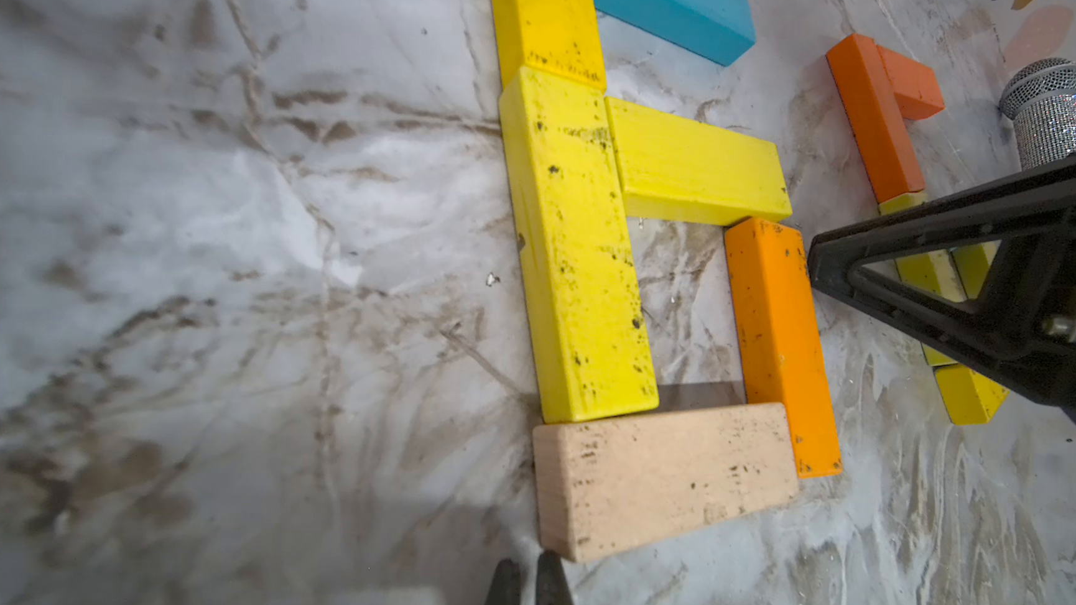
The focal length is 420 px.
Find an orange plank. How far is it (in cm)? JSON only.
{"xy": [766, 257], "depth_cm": 15.0}
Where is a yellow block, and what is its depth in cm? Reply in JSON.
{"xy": [596, 379], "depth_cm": 10.4}
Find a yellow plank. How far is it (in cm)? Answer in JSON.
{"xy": [547, 24], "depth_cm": 11.9}
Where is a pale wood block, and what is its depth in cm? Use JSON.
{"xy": [642, 477], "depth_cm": 10.5}
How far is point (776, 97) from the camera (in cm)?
20.7
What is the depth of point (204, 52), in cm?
9.0
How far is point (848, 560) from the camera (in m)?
0.164
